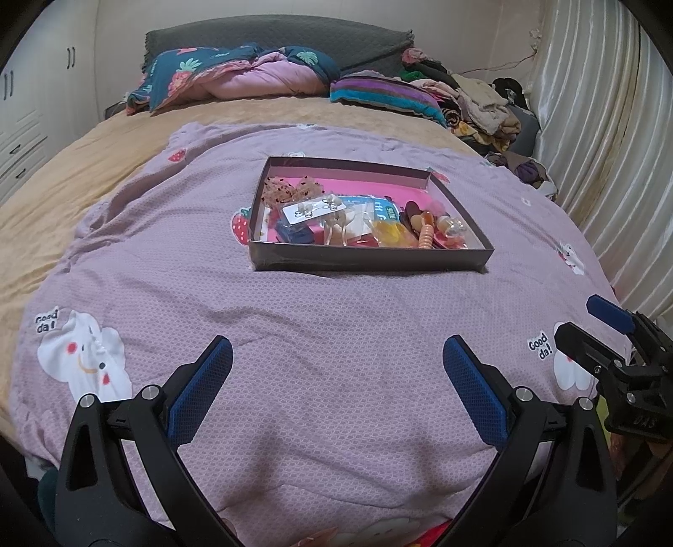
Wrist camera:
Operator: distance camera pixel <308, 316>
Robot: Its depth is about 9.0 in.
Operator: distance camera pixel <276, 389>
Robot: Its depth is about 7.1 in.
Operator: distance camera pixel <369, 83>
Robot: Its depth is about 39.7 in.
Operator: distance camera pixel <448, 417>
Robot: Its depth is about 6.9 in.
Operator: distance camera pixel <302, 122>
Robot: Its depth is about 27.5 in.
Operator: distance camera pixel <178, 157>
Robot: Its depth is about 15.5 in.
